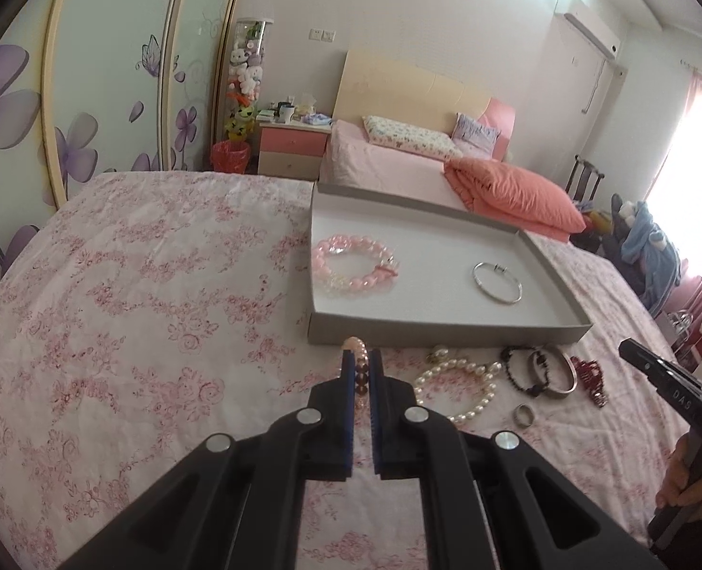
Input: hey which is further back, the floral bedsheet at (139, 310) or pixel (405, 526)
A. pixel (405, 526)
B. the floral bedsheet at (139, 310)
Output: B.
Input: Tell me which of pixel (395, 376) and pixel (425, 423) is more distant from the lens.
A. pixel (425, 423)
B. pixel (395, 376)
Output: B.
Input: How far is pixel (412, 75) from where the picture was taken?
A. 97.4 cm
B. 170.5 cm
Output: B.
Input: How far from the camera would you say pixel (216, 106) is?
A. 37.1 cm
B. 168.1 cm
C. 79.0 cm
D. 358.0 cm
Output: B.
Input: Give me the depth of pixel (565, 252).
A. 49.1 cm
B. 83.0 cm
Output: A.
